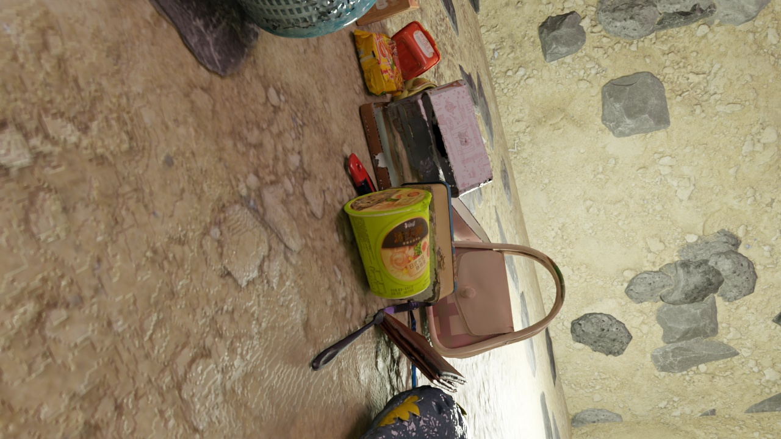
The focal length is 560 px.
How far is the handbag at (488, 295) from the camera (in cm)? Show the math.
Edges: (426, 308), (561, 307)
Physical size parallel to the image plane ≈ 22.7 cm
Size in pixels = sqrt((561 - 426)^2 + (308 - 307)^2) = 135 px
Depth = focal length * physical size / size in pixels = 560 * 22.7 / 135 = 94.2 cm
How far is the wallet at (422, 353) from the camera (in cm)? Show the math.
Edges: (384, 315), (456, 389)
Physical size parallel to the image plane ≈ 13.8 cm
Size in pixels = sqrt((456 - 384)^2 + (389 - 315)^2) = 103 px
Depth = focal length * physical size / size in pixels = 560 * 13.8 / 103 = 75.0 cm
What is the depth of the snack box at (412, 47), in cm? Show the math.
Edges: (404, 26), (424, 73)
Physical size parallel to the image plane ≈ 9.4 cm
Size in pixels = sqrt((424 - 404)^2 + (73 - 26)^2) = 51 px
Depth = focal length * physical size / size in pixels = 560 * 9.4 / 51 = 103.2 cm
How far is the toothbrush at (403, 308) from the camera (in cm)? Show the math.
Edges: (384, 311), (430, 302)
Physical size parallel to the image plane ≈ 7.1 cm
Size in pixels = sqrt((430 - 384)^2 + (311 - 302)^2) = 47 px
Depth = focal length * physical size / size in pixels = 560 * 7.1 / 47 = 84.6 cm
